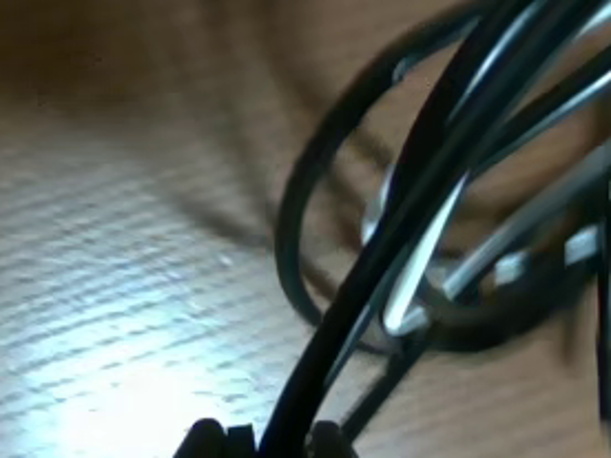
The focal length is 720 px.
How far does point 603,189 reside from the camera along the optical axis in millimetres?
187

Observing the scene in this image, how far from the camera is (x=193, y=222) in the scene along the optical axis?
15.5 cm

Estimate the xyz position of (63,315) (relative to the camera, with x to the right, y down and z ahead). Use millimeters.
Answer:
(-52, 18, 151)

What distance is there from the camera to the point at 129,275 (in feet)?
0.50

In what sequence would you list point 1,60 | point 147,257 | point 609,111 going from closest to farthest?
point 1,60 < point 147,257 < point 609,111

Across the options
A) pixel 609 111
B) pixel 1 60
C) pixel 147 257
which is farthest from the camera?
pixel 609 111

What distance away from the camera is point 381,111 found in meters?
0.16

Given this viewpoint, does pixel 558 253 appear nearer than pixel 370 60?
No

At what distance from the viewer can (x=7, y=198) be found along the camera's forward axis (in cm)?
14.0

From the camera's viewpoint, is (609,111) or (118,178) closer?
(118,178)

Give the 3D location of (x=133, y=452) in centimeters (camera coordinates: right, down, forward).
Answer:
(-4.0, 5.2, 16.6)

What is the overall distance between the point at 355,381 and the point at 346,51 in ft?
0.26

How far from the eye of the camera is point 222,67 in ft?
0.48

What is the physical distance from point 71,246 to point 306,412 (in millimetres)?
77

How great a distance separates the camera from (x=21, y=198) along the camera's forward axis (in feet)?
0.46

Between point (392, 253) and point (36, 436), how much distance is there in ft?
0.34

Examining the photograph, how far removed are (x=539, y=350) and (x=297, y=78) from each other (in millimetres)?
102

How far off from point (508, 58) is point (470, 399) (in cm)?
12.2

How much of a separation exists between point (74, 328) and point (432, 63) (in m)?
0.10

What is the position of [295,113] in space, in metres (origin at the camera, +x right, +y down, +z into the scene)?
(-0.002, -0.025, 0.156)

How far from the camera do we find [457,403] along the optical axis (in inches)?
7.63

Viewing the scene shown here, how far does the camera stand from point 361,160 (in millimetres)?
164

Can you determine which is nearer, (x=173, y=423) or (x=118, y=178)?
(x=118, y=178)
